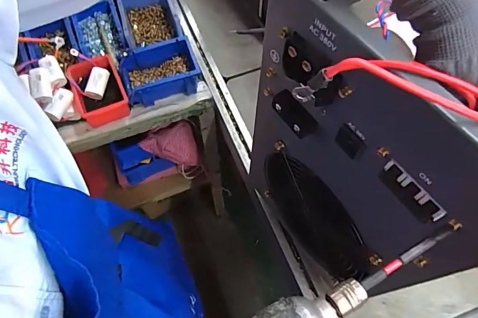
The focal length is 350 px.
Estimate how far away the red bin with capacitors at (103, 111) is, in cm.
75.2
